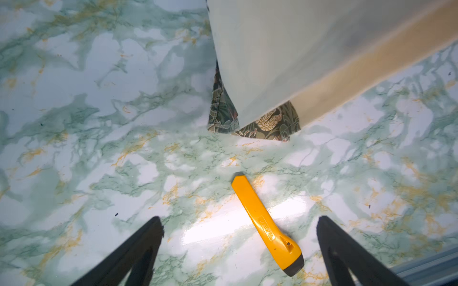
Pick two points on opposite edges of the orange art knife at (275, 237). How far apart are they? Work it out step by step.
True span ≈ 15.6 cm
Edges: (235, 176), (298, 271)
Apparent span = √((298 - 235)² + (271 - 176)²) = 114 px
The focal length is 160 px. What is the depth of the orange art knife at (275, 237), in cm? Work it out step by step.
Depth = focal length · true span / apparent span = 160 · 15.6 / 114 = 21.9 cm
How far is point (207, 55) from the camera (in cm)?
24.0
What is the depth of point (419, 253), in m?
0.277
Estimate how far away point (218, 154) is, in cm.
24.0
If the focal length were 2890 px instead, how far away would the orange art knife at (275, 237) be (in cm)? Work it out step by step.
Depth = focal length · true span / apparent span = 2890 · 15.6 / 114 = 395.5 cm
